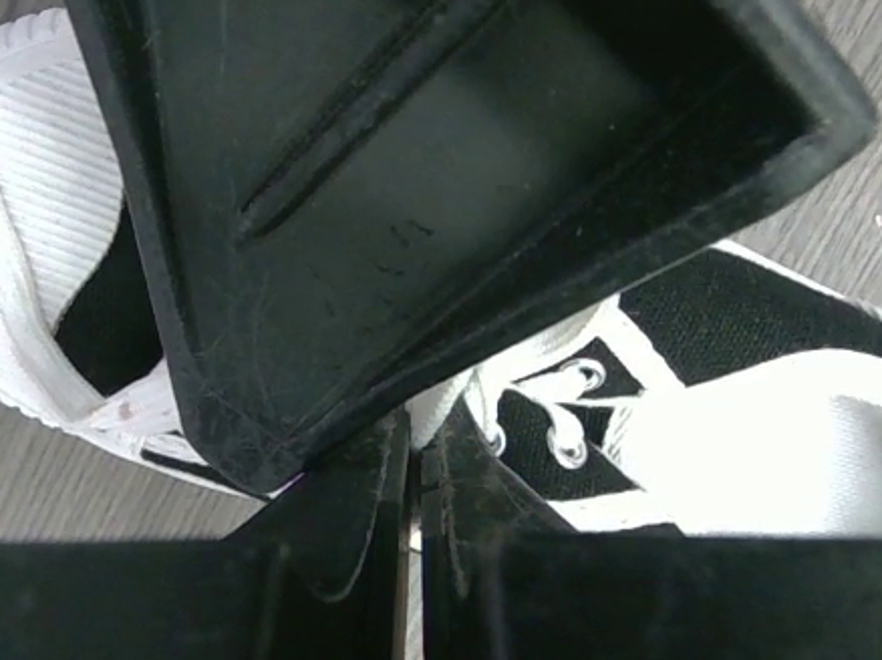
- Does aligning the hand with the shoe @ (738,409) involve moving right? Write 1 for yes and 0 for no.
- 1
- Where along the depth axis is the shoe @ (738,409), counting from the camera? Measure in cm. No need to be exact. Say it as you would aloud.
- Fifteen centimetres.
